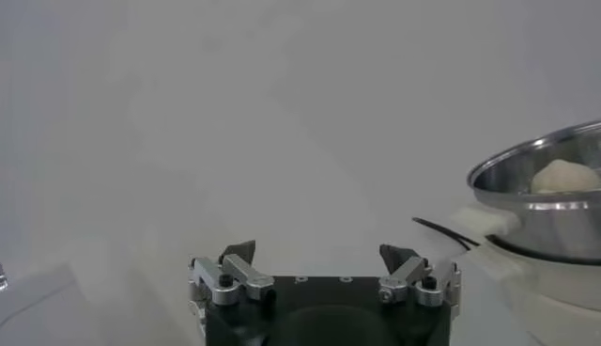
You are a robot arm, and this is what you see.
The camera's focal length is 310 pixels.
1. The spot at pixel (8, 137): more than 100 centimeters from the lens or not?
no
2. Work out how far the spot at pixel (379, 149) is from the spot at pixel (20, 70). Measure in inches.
They're about 27.9 inches apart.
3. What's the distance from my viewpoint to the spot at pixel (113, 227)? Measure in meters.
The depth is 0.627 meters.
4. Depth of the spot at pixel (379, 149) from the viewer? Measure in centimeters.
63.7 centimeters from the camera.
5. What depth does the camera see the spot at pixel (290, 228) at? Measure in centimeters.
Looks like 65.4 centimeters.
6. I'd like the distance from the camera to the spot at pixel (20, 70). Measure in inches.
It's 22.8 inches away.
